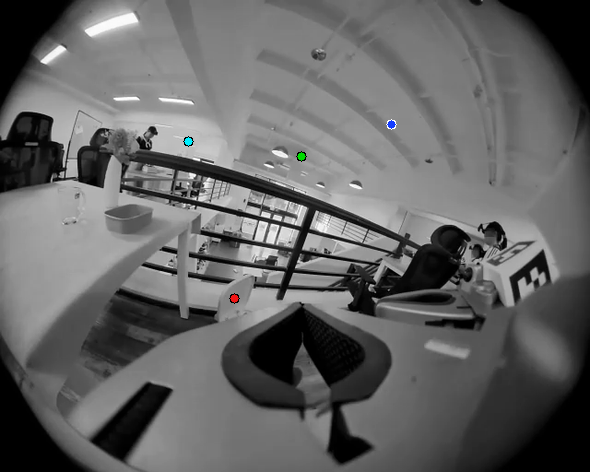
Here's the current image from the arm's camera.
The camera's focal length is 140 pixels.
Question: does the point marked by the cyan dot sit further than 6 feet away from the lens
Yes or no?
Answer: Yes

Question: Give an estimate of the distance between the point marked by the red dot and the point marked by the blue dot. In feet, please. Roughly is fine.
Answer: 15 feet

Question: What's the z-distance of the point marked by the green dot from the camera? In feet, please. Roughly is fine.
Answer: 19 feet

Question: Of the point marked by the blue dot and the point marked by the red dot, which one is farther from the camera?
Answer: The point marked by the blue dot

